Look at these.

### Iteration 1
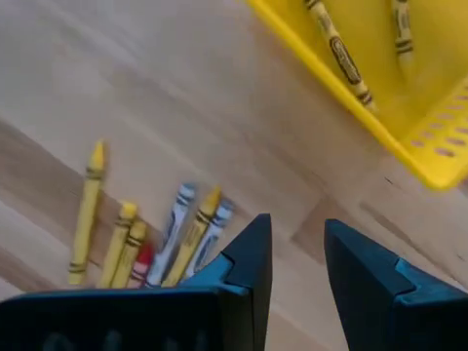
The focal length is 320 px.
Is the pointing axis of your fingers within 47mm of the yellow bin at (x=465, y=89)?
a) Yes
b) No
b) No
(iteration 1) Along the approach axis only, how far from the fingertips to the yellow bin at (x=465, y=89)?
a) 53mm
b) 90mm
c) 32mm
b) 90mm

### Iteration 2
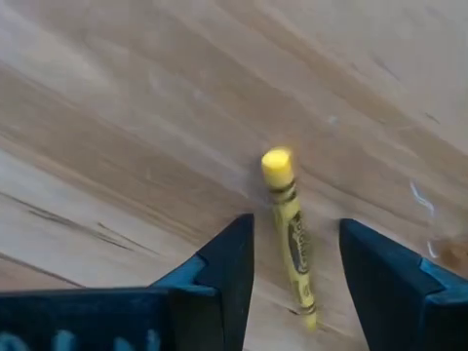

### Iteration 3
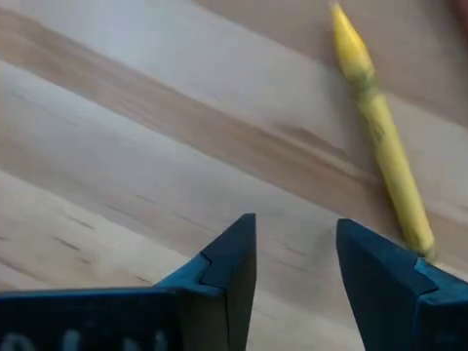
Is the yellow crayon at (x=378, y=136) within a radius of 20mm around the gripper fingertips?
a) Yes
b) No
b) No

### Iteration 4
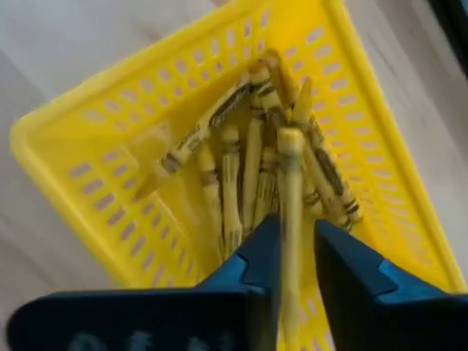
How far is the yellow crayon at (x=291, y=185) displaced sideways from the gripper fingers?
4mm to the left
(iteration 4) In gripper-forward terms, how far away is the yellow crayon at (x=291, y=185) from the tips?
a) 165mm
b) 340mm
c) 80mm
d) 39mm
d) 39mm
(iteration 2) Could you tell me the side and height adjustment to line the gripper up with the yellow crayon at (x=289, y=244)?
6mm to the left, 5mm down
